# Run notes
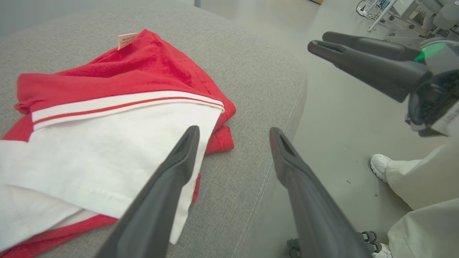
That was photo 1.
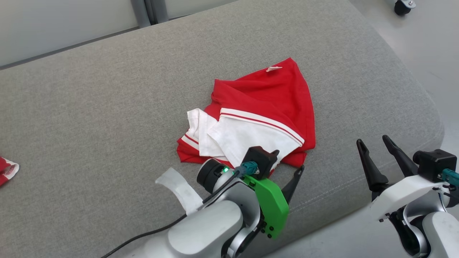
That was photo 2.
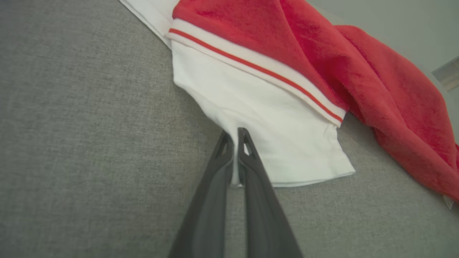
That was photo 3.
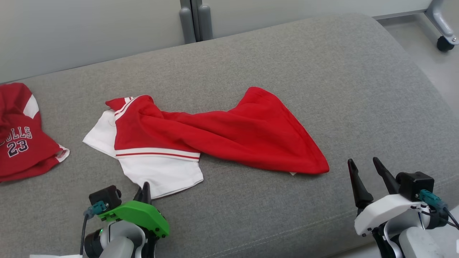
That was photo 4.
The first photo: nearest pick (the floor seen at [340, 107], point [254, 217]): point [254, 217]
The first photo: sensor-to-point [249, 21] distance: 141.6 centimetres
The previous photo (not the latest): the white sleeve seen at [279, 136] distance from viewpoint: 13.5 centimetres
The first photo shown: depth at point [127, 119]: 15.5 centimetres
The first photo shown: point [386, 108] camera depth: 102.5 centimetres
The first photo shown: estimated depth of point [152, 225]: 5.6 centimetres
